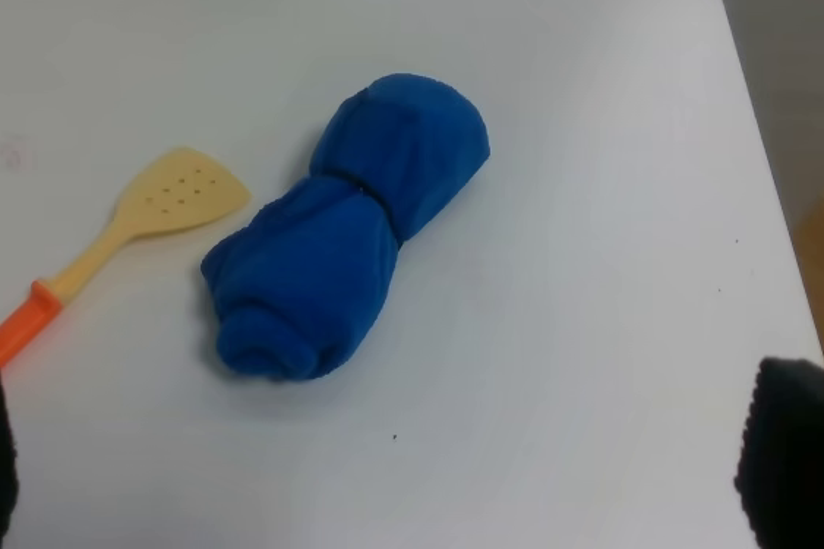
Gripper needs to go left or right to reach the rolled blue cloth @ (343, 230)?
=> left
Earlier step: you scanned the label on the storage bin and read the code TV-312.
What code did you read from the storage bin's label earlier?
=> The code I read from the label was TV-312.
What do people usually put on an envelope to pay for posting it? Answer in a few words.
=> A postage stamp
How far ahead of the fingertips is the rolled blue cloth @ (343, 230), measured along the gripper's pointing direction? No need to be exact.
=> 0.24 m
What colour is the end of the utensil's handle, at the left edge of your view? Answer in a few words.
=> Orange
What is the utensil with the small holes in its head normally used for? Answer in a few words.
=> Turning or lifting food
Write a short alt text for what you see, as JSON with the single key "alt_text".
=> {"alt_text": "A bundled cloth and a slotted kitchen utensil lying on a white tabletop"}
